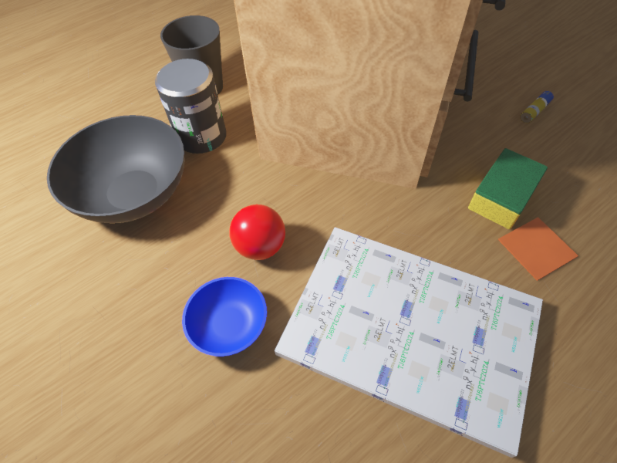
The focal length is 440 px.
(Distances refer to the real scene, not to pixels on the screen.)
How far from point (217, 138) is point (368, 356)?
36.7 centimetres

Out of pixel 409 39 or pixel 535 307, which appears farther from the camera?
pixel 535 307

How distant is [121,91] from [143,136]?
0.523 feet

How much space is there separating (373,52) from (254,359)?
34.2cm

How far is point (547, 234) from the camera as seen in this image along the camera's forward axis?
549 mm

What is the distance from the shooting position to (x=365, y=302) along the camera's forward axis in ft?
1.610

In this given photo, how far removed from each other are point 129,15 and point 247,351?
2.322 feet

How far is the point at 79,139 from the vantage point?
587mm

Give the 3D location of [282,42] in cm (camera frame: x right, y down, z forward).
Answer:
(-2.7, -19.9, 46.4)

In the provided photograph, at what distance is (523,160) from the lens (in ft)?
1.863

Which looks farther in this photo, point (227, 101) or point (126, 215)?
point (227, 101)

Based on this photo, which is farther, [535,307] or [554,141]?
[554,141]

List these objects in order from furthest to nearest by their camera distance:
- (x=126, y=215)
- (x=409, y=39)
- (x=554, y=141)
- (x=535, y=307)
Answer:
(x=554, y=141), (x=126, y=215), (x=535, y=307), (x=409, y=39)

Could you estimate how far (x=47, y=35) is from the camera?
80.9 centimetres

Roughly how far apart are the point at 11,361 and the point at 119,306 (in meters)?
0.119

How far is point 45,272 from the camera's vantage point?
53.6cm

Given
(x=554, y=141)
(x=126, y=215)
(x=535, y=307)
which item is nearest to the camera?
(x=535, y=307)

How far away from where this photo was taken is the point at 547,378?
1.493 feet

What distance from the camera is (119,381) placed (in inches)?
18.21

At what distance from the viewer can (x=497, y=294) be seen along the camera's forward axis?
1.618 feet

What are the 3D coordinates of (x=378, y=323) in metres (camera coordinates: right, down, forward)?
(0.075, 0.100, 0.477)

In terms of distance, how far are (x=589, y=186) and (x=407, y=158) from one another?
10.12 inches

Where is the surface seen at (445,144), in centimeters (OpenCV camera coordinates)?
(19.8, -12.5, 63.9)
